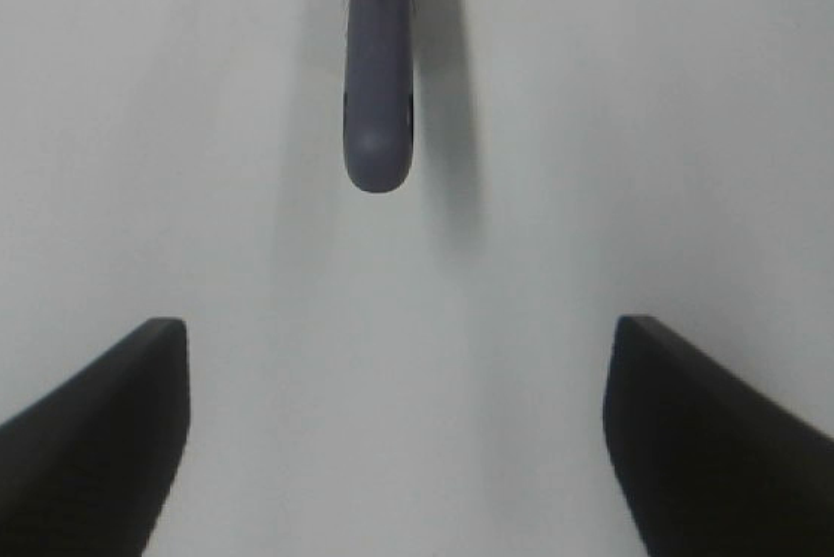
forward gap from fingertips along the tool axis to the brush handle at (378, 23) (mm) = 199
